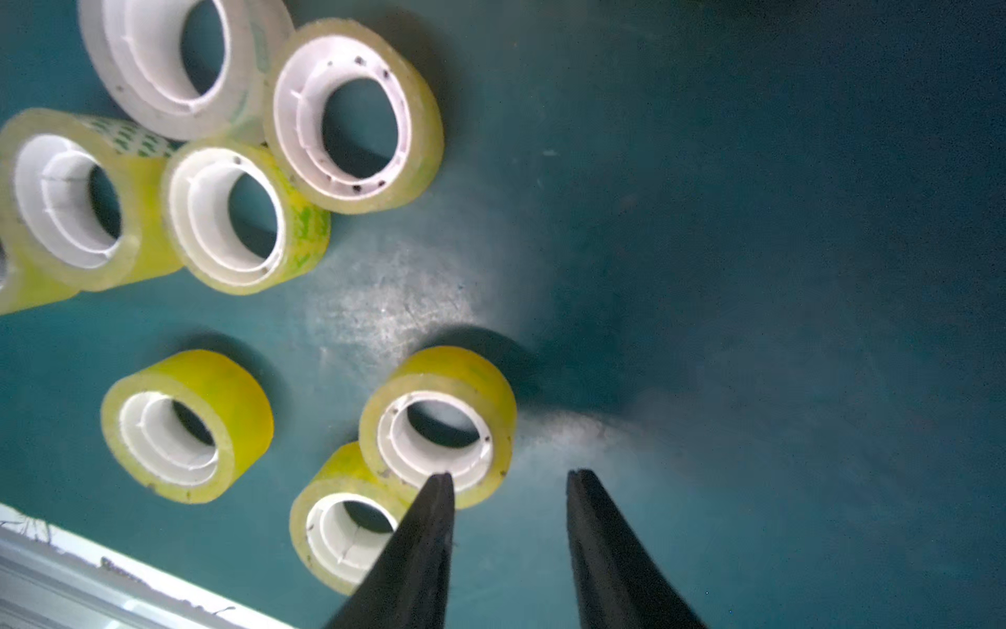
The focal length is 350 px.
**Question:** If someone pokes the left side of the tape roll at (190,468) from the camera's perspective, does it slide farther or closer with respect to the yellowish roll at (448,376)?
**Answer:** closer

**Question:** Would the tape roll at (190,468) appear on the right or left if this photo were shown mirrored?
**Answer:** right

